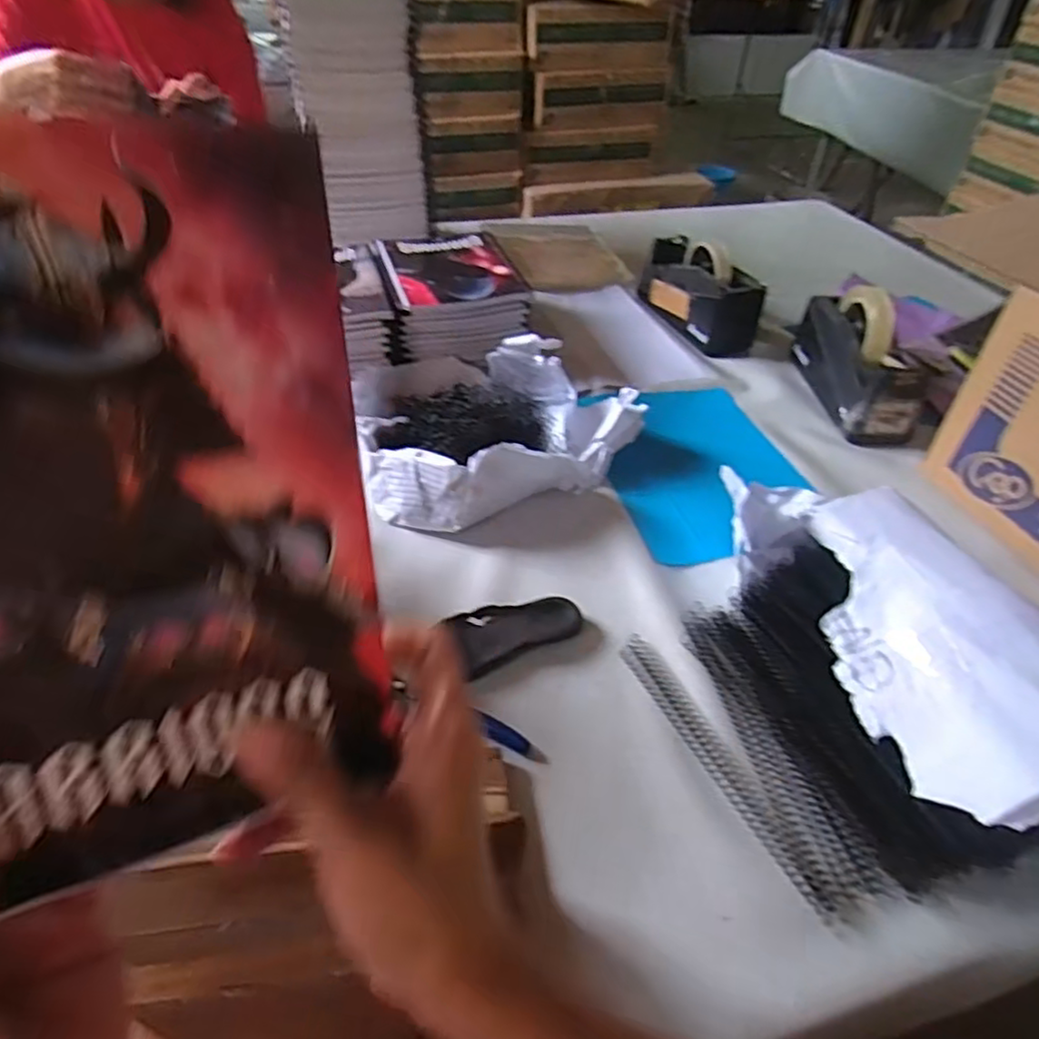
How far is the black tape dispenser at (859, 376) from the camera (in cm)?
80.4
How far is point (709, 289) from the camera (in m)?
0.906
